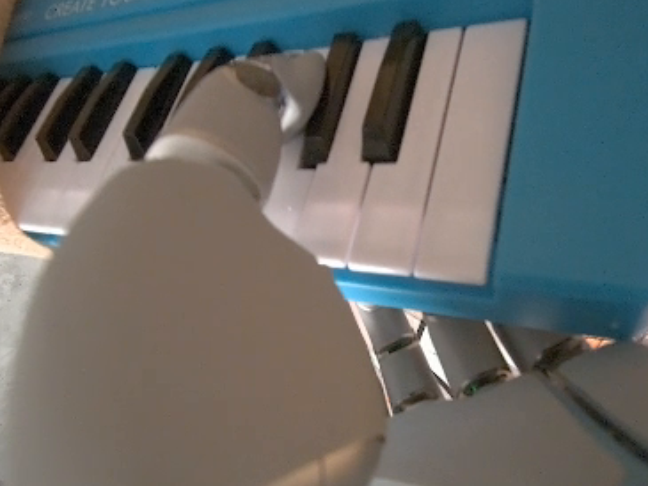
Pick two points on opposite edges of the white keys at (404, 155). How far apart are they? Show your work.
True span ≈ 5.8 cm
Endpoints: (379, 271), (432, 33)
Span in the image = √((432 - 379)² + (271 - 33)²) = 244 px
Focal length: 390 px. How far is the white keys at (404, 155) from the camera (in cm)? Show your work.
Distance from the camera = focal length × true span / span in the image = 390 × 5.8 / 244 = 9.3 cm
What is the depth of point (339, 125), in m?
0.098
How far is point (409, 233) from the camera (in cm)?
8.4
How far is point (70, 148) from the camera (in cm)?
12.4
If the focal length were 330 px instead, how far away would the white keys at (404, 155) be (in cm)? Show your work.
Distance from the camera = focal length × true span / span in the image = 330 × 5.8 / 244 = 7.8 cm
